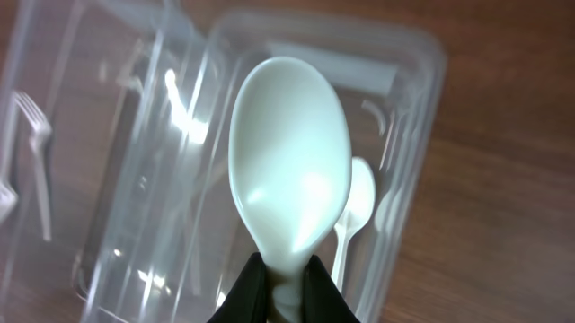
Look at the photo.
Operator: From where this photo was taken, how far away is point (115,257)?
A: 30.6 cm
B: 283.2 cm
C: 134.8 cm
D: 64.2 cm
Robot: A: 30.6 cm
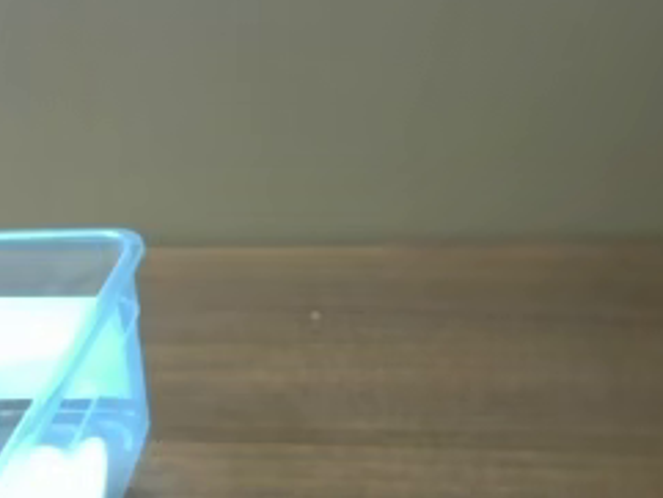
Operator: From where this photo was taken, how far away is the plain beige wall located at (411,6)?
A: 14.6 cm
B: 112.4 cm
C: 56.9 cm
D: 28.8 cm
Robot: C: 56.9 cm
